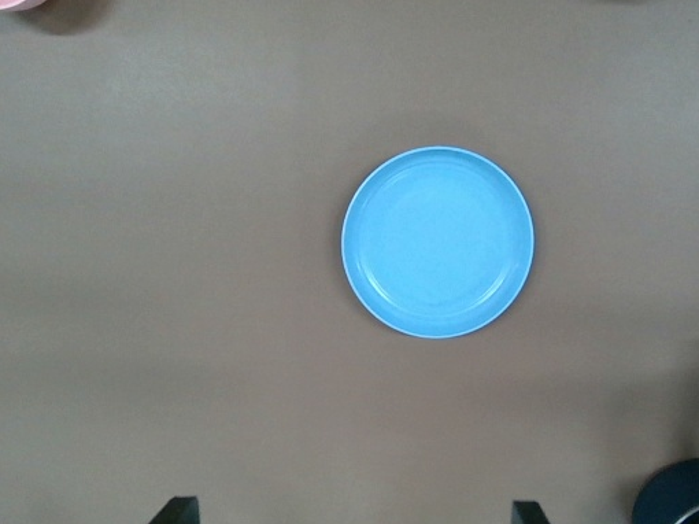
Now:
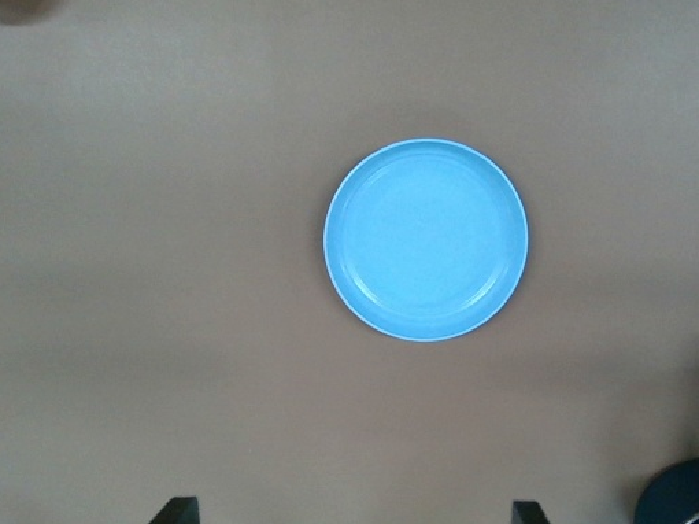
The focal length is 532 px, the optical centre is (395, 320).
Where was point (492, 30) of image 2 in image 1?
[503, 49]
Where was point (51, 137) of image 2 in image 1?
[88, 138]
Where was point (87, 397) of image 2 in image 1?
[107, 387]
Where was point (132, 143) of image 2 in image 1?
[163, 145]
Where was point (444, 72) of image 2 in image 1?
[458, 86]
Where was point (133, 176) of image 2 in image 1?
[163, 176]
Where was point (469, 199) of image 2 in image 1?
[479, 205]
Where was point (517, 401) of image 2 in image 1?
[520, 399]
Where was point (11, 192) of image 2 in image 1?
[47, 189]
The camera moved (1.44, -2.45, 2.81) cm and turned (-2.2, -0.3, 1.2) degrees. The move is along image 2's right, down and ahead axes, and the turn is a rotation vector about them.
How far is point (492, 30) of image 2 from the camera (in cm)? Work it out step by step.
In image 1: (503, 49)
Lens distortion: small
With the camera's turn undone = (503, 49) rotated by (2.2, 0.3, -1.2) degrees = (502, 20)
Parallax in x = 502 - 492 = 10 px
Pixels from centre = 502 - 395 = 107 px
Depth = (focal length × move right - pixels from centre × move ahead) / parallax = (532 × 1.44 - 107 × 2.81) / 10 = (766.08 - 300.67) / 10 = 465.41 / 10 = 46.5 cm
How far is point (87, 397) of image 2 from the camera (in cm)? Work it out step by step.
In image 1: (107, 387)
Lens distortion: small
With the camera's turn undone = (107, 387) rotated by (2.2, 0.3, -1.2) degrees = (113, 372)
Parallax in x = 113 - 87 = 26 px
Pixels from centre = 113 - 395 = -282 px
Depth = (focal length × move right - pixels from centre × move ahead) / parallax = (532 × 1.44 - (-282) × 2.81) / 26 = (766.08 - (-792.42)) / 26 = 1558.5 / 26 = 59.9 cm
